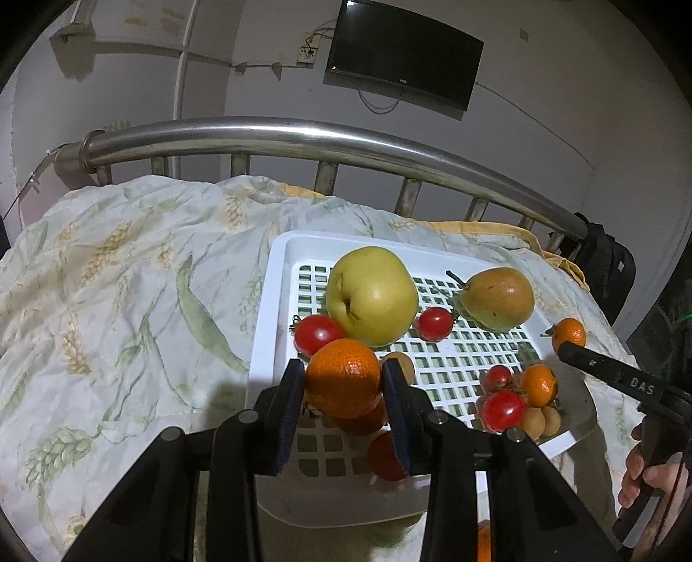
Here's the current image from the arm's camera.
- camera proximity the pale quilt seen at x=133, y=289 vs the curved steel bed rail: pale quilt
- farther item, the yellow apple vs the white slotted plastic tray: yellow apple
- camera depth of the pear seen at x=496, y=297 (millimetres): 223
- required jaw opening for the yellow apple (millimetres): 68
